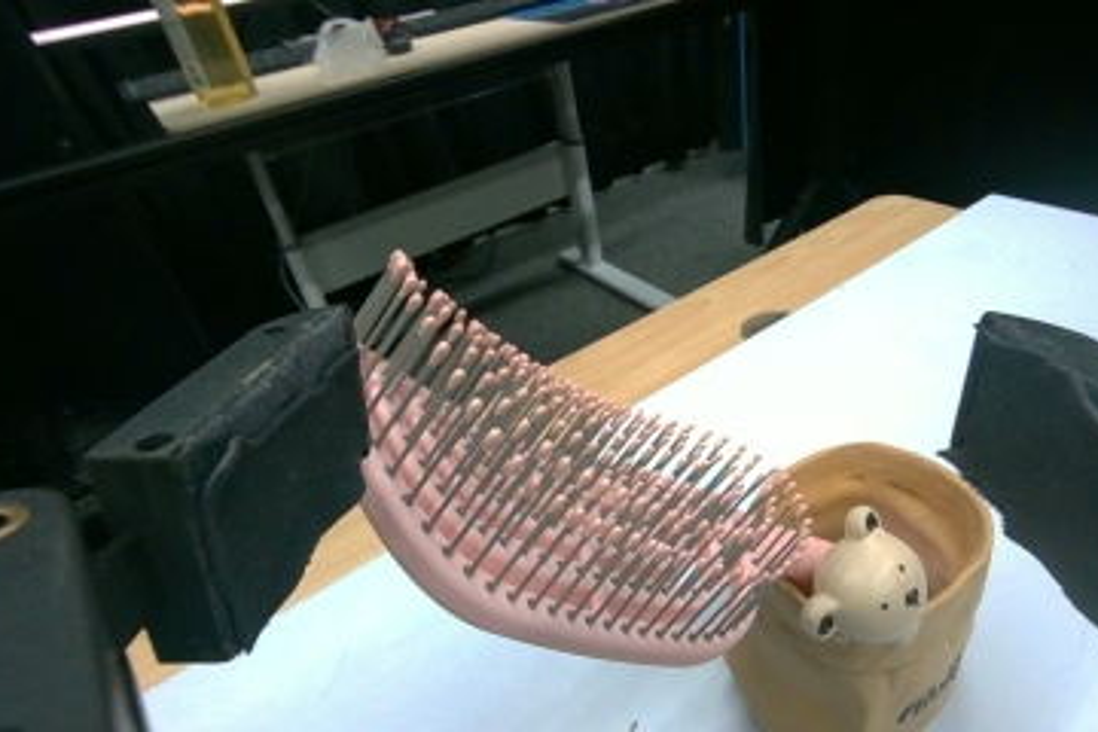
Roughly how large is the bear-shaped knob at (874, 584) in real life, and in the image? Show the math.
Actual span ≈ 2.8 cm
Edges: (847, 639), (898, 538)
Span in pixels = √((898 - 847)² + (639 - 538)²) = 113 px
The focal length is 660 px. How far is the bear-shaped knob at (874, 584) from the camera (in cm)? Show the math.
Distance from the camera = focal length · actual span / span in pixels = 660 · 2.8 / 113 = 16.4 cm
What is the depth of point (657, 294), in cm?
172.5
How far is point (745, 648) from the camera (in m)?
0.219
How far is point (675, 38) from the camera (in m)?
2.248
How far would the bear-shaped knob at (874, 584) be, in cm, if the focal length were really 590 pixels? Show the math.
Distance from the camera = focal length · actual span / span in pixels = 590 · 2.8 / 113 = 14.6 cm
